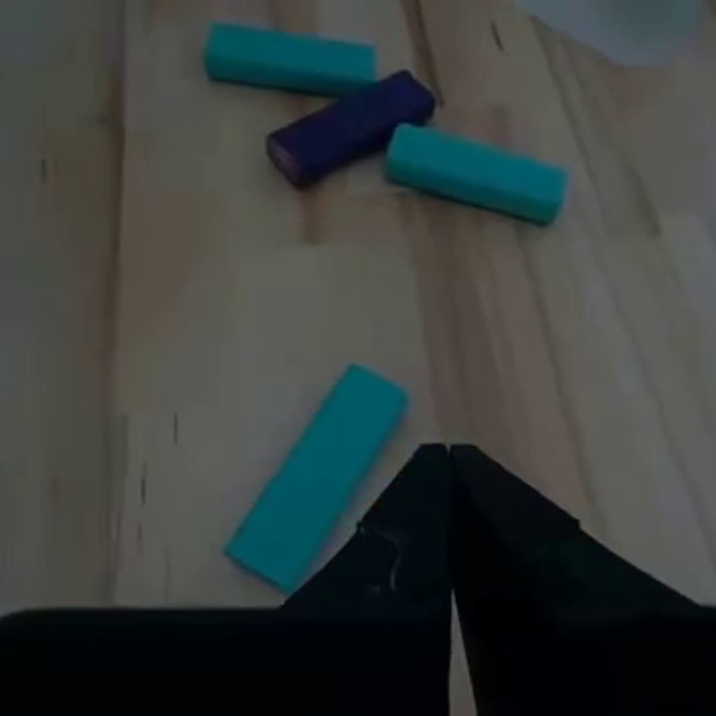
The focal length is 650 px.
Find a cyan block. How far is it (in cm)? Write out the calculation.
Position in the image: (275, 545)
Edge pixels: (259, 573), (379, 376)
Apparent size = √((379 − 259)² + (573 − 376)²) = 231 px
True size ≈ 7.5 cm
Depth = focal length × true size ÷ apparent size = 650 × 7.5 ÷ 231 = 21.1 cm
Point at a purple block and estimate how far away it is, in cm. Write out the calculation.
Position in the image: (343, 132)
Edge pixels: (338, 99), (366, 154)
Apparent size = √((366 − 338)² + (154 − 99)²) = 62 px
True size ≈ 2.7 cm
Depth = focal length × true size ÷ apparent size = 650 × 2.7 ÷ 62 = 28.3 cm
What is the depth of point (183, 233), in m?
0.256
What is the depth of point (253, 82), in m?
0.293
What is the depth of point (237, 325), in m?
0.241
